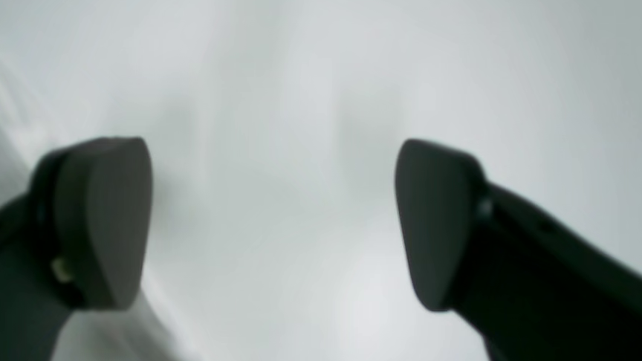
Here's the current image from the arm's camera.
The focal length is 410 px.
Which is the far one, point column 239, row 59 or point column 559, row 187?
point column 559, row 187
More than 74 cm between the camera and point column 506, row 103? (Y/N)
N
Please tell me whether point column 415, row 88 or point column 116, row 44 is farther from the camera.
point column 415, row 88
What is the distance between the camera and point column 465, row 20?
32.1 cm
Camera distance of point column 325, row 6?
28.3 cm
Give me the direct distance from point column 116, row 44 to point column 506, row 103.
27.2 cm
